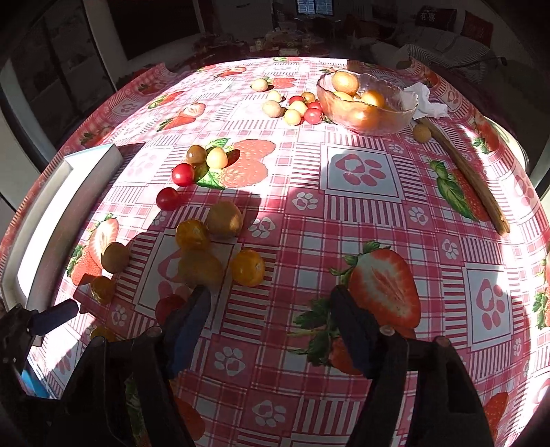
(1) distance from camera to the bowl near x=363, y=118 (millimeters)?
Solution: 174 millimeters
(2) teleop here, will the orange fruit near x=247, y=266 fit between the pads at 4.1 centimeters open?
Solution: yes
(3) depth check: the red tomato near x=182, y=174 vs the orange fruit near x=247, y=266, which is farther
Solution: the red tomato
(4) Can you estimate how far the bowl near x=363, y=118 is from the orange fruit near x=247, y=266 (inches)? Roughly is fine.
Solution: 7 inches
